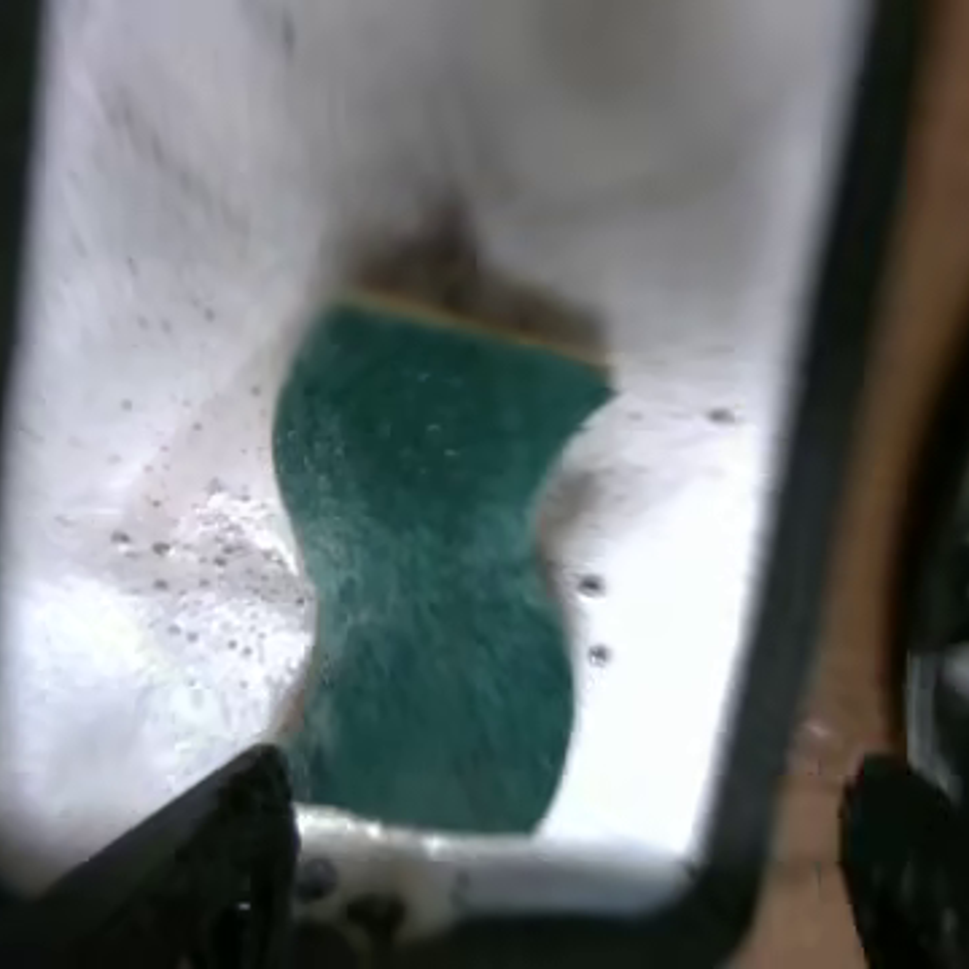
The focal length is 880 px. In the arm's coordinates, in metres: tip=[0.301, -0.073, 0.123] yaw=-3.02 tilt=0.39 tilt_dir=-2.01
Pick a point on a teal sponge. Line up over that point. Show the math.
Teal sponge: at (442, 550)
Where the gripper would land: (464, 578)
Error right in the image ~ -0.004 m
Error up in the image ~ 0.007 m
Image right, in the arm's axes = (cos(yaw), sin(yaw)) = (cos(-3.02), sin(-3.02)) = (-0.993, -0.121)
Image up, in the arm's axes = (-sin(yaw), cos(yaw)) = (0.121, -0.993)
Move = error right * image right + error up * image up = -0.004 * (-0.993, -0.121) + 0.007 * (0.121, -0.993) = (0.005, -0.006) m
Target = tip + move = (0.301, -0.073) + (0.005, -0.006) = (0.306, -0.079) m
Length of the move = sqrt(0.005**2 + (-0.006)**2) = 0.008 m
Lined up to begin with (within 0.02 m)? 0.008 < 0.02, so yes
